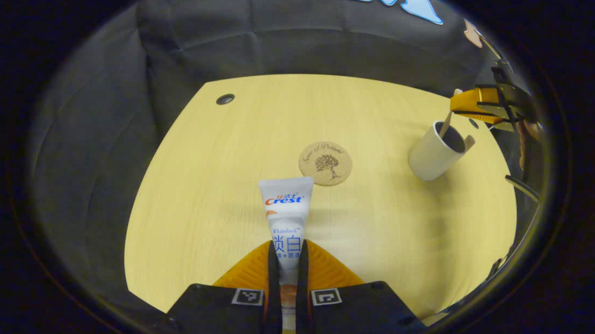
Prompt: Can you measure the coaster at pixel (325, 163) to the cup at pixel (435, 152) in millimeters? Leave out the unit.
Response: 206

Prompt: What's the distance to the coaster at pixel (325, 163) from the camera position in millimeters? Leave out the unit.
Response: 319

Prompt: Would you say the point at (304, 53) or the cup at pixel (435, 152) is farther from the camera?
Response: point at (304, 53)

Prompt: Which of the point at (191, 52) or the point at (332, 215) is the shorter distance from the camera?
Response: point at (332, 215)

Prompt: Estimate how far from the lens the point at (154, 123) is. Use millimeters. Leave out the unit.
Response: 633

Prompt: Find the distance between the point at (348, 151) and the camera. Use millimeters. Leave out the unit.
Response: 337

